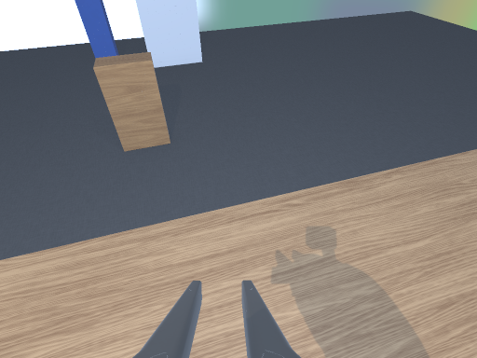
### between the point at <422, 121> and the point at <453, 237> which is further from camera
Looks like the point at <422, 121>.

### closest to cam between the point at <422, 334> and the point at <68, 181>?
The point at <422, 334> is the nearer one.

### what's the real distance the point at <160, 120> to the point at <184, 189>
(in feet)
That's roughly 1.7 feet.

